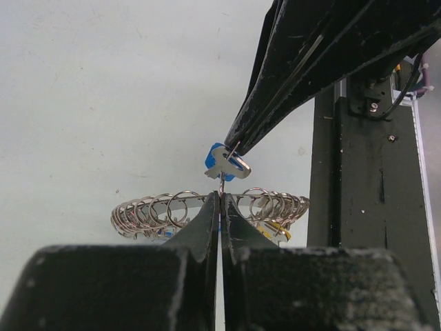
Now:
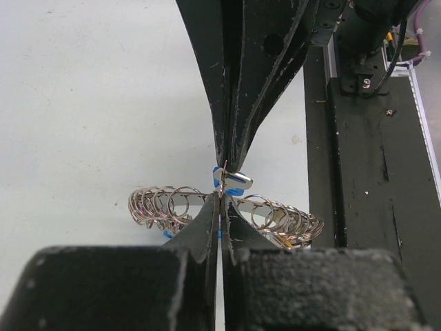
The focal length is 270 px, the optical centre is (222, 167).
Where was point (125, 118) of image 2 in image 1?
[135, 105]
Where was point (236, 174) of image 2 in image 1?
moved
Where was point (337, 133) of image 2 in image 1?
[341, 151]
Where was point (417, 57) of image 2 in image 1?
[420, 90]
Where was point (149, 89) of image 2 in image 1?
[162, 80]
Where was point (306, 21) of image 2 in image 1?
moved
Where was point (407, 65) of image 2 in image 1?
[411, 96]
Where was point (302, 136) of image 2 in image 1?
[308, 149]
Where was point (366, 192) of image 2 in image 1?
[363, 211]
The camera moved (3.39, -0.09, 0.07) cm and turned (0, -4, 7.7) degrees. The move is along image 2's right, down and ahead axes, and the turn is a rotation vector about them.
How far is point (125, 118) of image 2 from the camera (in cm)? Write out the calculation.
Same point in image 1: (135, 105)
Lens distortion: small
With the camera's turn undone = (135, 105) rotated by (0, 4, -7.7) degrees = (148, 117)
Shift in x = 148 - 125 = 23 px
Pixels from centre = 148 - 222 = -74 px
Depth = (focal length * move right - pixels from centre * move ahead) / shift = (270 * 3.39 - (-74) * 0.07) / 23 = (915.3 - (-5.18)) / 23 = 920.48 / 23 = 40.0 cm
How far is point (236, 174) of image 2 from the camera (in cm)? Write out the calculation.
Same point in image 1: it moved, so can't triangulate
Depth by eye ~ 16.2 cm
